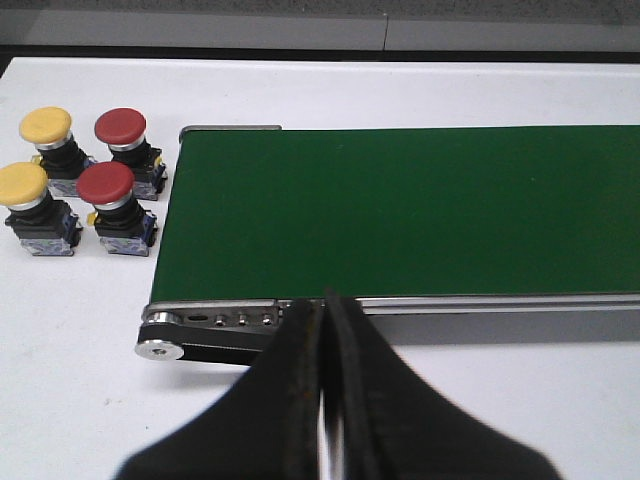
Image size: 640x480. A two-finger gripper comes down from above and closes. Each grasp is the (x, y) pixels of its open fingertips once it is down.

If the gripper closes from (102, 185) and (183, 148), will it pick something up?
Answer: No

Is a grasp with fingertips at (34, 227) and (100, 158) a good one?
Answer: No

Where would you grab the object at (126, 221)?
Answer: [[75, 222], [154, 188]]

